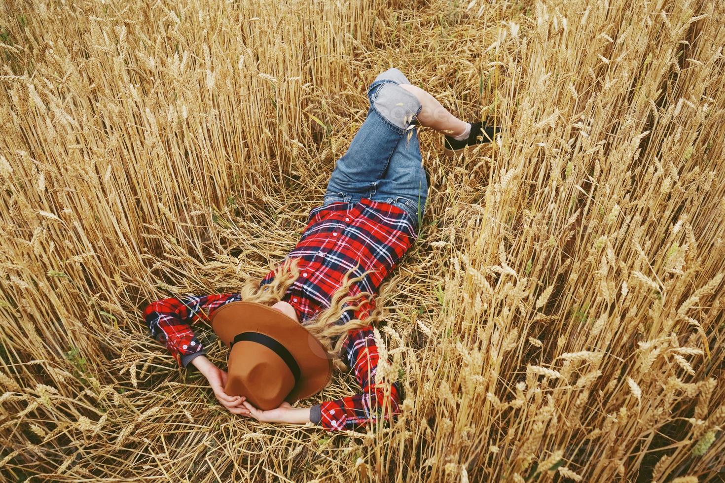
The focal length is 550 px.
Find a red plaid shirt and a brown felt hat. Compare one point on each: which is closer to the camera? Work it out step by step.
Red plaid shirt: at (313, 294), depth ≈ 159.7 cm
Brown felt hat: at (271, 356), depth ≈ 139.5 cm
Depths: 139.5 < 159.7
Closer to the camera: brown felt hat
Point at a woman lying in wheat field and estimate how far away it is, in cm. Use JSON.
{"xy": [324, 277], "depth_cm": 162.3}
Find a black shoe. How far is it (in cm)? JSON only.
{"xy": [472, 138], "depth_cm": 188.3}
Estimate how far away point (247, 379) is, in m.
1.38
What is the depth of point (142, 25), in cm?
205.1
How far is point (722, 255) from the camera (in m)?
1.25
